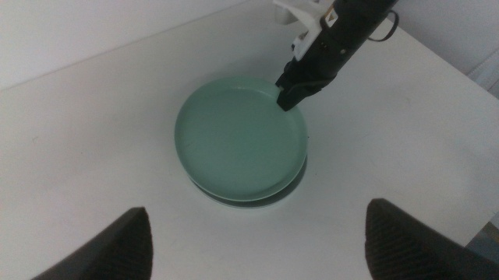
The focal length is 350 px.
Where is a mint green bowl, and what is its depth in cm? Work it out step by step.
Position in the image: (242, 138)
Edges: (176, 144), (306, 135)
Size in pixels = √((306 − 176)² + (144 − 135)²) = 130 px
Actual size ≈ 20.1 cm
Depth = focal length × actual size / size in pixels = 350 × 20.1 / 130 = 54.1 cm
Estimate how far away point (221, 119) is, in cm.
58.2
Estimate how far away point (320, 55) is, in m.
0.419
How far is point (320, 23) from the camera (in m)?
0.410
